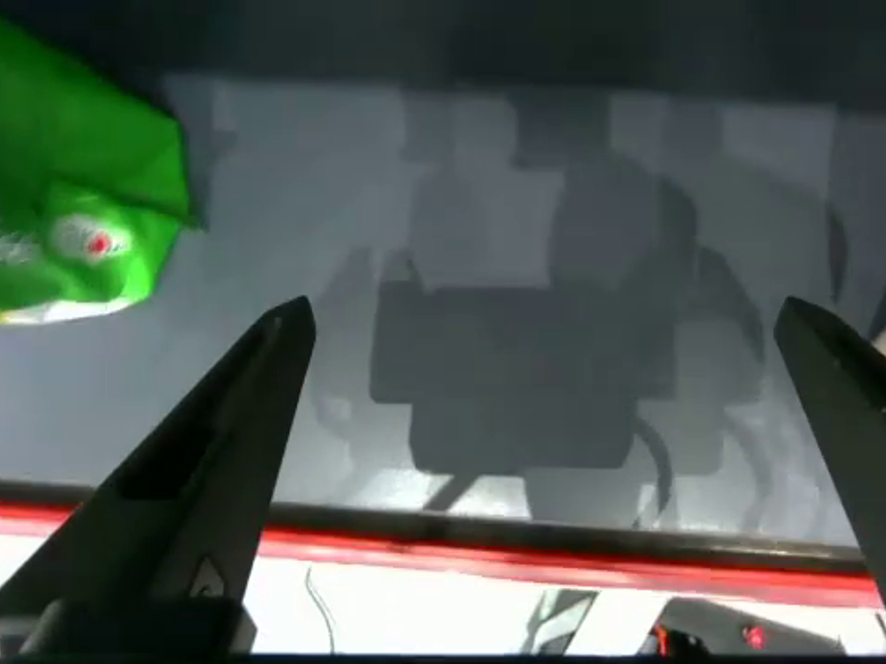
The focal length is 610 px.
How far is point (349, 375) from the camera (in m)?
0.183
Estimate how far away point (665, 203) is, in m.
0.184
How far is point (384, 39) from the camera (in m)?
0.189
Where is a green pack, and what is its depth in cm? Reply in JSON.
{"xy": [24, 220], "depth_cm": 14.0}
